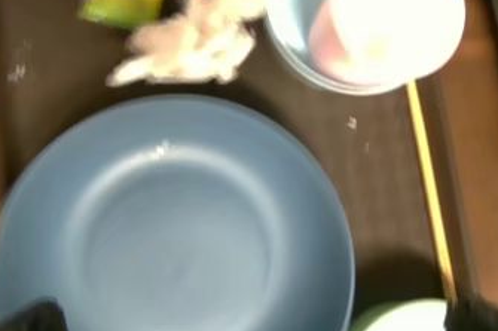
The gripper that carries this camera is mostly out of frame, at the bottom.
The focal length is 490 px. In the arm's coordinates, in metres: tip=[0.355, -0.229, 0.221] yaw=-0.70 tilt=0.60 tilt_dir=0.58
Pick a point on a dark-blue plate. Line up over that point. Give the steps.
Dark-blue plate: pixel (176, 227)
Where the gripper would land: (184, 241)
Error right in the picture ≈ -0.005 m
Error up in the picture ≈ 0.009 m
Picture right, in the arm's axes = (cos(yaw), sin(yaw)) = (cos(-0.70), sin(-0.70)) = (0.765, -0.644)
Picture up, in the arm's axes = (-sin(yaw), cos(yaw)) = (0.644, 0.765)
Move = error right × picture right + error up × picture up = -0.005 × (0.765, -0.644) + 0.009 × (0.644, 0.765) = (0.002, 0.010) m
New position = tip + move = (0.355, -0.229) + (0.002, 0.010) = (0.357, -0.219) m
Distance to move = √(0.002² + 0.010²) = 0.010 m
Lined up already (within 0.02 m)? 0.010 < 0.02, so yes
